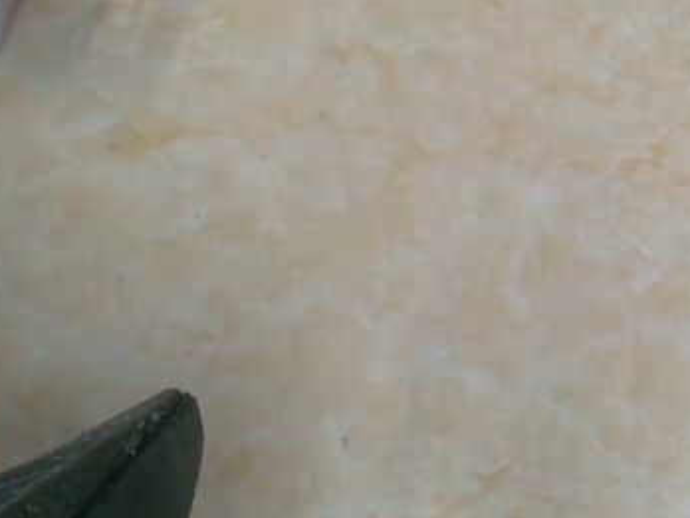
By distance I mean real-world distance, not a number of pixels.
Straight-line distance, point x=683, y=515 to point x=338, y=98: 334mm.
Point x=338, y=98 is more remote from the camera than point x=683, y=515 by 81mm.
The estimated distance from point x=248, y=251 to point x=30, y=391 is 139mm.
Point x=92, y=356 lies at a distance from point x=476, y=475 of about 224mm.
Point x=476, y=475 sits 482mm from the camera.
